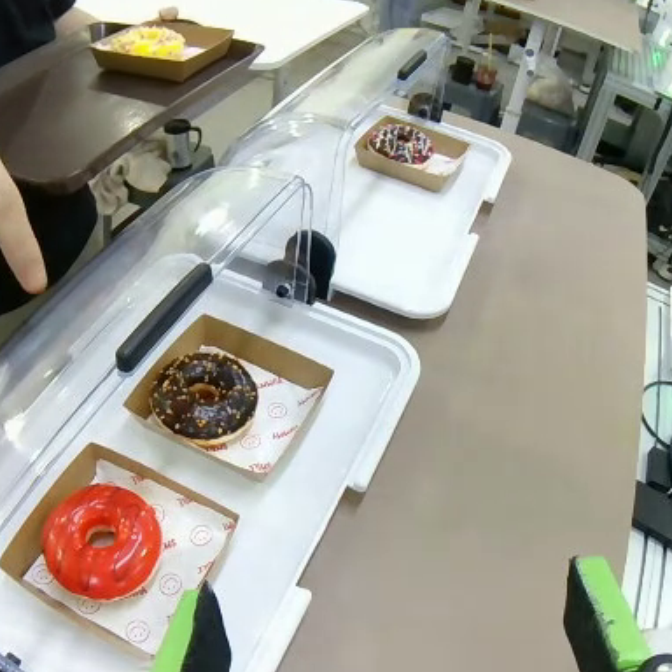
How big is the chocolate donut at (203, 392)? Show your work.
Physical size ≈ 9.0 cm
Edge pixels: (151, 399), (256, 399)
Size in pixels = 256 - 151 = 105 px
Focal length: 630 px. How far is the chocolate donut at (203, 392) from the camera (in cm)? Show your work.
Depth = focal length · physical size / size in pixels = 630 · 9.0 / 105 = 54.0 cm
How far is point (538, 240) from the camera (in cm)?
81.1
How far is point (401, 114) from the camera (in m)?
0.928
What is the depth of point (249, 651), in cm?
42.8
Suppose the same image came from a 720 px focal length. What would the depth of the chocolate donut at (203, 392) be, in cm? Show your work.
Depth = focal length · physical size / size in pixels = 720 · 9.0 / 105 = 61.7 cm
